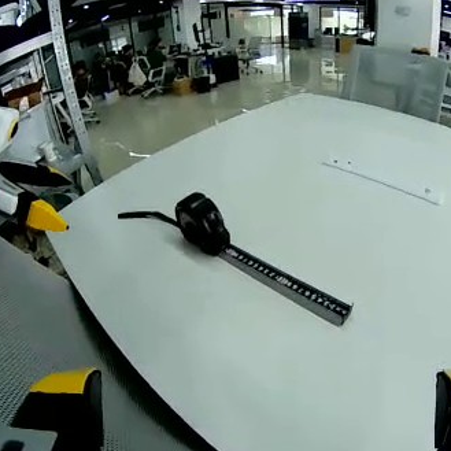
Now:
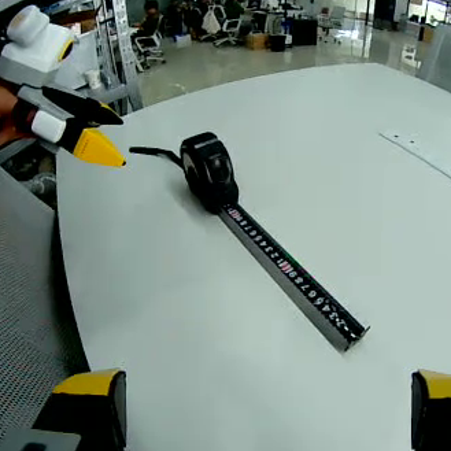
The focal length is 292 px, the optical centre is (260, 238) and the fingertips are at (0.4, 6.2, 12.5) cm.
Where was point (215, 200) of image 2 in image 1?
[214, 245]
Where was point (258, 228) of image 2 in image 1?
[253, 258]
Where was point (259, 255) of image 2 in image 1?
[261, 277]
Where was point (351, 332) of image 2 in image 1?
[342, 310]
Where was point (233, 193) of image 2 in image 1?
[226, 237]
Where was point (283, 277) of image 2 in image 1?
[284, 289]
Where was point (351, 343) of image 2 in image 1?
[344, 318]
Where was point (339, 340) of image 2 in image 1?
[336, 318]
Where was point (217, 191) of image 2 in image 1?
[214, 238]
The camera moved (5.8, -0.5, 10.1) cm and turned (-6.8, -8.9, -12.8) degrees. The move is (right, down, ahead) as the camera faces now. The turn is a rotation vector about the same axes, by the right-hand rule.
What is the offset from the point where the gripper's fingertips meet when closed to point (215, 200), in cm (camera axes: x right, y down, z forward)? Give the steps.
Same point in image 1: (214, 245)
Lens distortion: small
Corrected for the turn = (214, 245) rotated by (6.8, 8.9, 12.8) degrees = (263, 205)
Disparity in x = 263 − 215 = 48 px
Pixels from centre = 263 − 260 = 3 px
Depth = (focal length × move right − pixels from centre × move ahead) ÷ disparity = (292 × 5.8 − 3 × 10.1) ÷ 48 = (1693.6 − 30.3) ÷ 48 = 1663.3 ÷ 48 = 34.7 cm
Right of the camera = (x − centre x) × depth ÷ focal length = (215 − 260) × 34.7 ÷ 292 = -5.3 cm
Down from the camera = (y − centre y) × depth ÷ focal length = (200 − 238) × 34.7 ÷ 292 = -4.5 cm
From the fingertips = (right, down, depth) − fingertips = (-5.3, -4.5, 34.7) − (0.4, 6.2, 12.5) = (-5.7, -10.7, 22.2) cm
Between the fingers? no
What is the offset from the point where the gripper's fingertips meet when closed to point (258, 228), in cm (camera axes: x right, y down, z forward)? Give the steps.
Same point in image 1: (253, 258)
Lens distortion: small
Corrected for the turn = (253, 258) rotated by (6.8, 8.9, 12.8) degrees = (298, 227)
Disparity in x = 298 − 258 = 40 px
Pixels from centre = 298 − 260 = 38 px
Depth = (focal length × move right − pixels from centre × move ahead) ÷ disparity = (292 × 5.8 − 38 × 10.1) ÷ 40 = (1693.6 − 383.8) ÷ 40 = 1309.8 ÷ 40 = 32.7 cm
Right of the camera = (x − centre x) × depth ÷ focal length = (258 − 260) × 32.7 ÷ 292 = -0.2 cm
Down from the camera = (y − centre y) × depth ÷ focal length = (228 − 238) × 32.7 ÷ 292 = -1.1 cm
From the fingertips = (right, down, depth) − fingertips = (-0.2, -1.1, 32.7) − (0.4, 6.2, 12.5) = (-0.6, -7.3, 20.2) cm
Between the fingers? no
